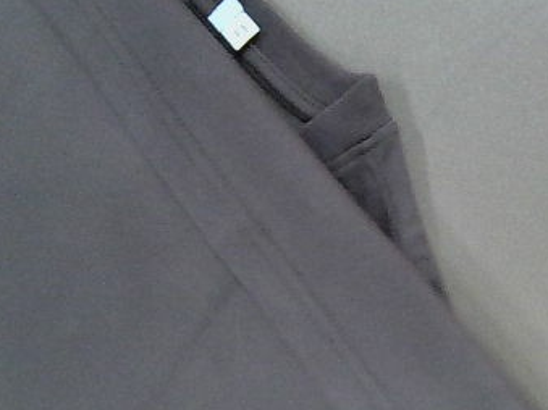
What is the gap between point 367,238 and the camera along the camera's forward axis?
0.904 feet

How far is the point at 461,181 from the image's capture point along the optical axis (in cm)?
26.7

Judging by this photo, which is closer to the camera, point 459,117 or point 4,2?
point 459,117

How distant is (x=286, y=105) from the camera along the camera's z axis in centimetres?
29.1

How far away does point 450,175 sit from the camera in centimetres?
26.9

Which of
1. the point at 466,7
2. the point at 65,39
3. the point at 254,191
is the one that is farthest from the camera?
the point at 65,39

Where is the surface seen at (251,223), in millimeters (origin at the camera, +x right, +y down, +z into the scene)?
(-9, 7, 292)

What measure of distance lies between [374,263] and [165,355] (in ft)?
0.311

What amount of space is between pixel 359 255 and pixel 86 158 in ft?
0.408

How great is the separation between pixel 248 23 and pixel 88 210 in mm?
102

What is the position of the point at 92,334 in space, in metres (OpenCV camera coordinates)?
(-0.075, 0.055, 0.319)

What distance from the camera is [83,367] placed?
32.0 cm

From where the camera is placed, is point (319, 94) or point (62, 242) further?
point (62, 242)

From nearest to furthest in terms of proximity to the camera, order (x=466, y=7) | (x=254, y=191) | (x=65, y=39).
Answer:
(x=466, y=7)
(x=254, y=191)
(x=65, y=39)

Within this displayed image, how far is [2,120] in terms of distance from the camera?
33.9 centimetres

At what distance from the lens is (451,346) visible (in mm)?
264

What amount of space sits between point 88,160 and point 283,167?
8.8cm

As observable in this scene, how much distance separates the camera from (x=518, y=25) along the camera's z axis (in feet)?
0.855

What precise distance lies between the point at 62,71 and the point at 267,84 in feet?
0.302

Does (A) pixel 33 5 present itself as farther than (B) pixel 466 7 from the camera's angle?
Yes

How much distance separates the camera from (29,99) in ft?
1.095

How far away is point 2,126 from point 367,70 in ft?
0.534

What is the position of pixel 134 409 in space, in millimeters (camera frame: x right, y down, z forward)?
(-57, 84, 309)
